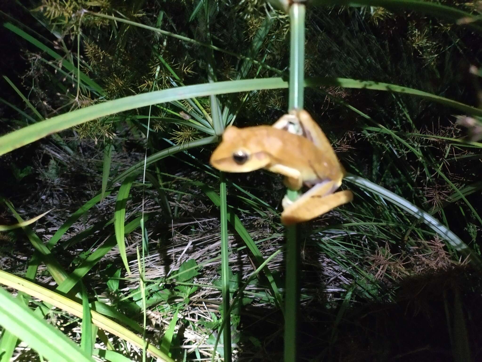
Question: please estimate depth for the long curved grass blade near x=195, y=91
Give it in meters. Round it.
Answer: 0.15 meters or so.

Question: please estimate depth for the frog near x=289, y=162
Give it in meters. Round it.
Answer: 0.13 meters or so.

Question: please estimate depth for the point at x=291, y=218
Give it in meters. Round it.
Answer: 0.12 meters or so.

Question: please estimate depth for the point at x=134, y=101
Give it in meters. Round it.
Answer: 0.14 meters or so.

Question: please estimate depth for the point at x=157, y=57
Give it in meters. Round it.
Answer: 0.22 meters or so.

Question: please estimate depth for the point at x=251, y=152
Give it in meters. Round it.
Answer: 0.14 meters or so.

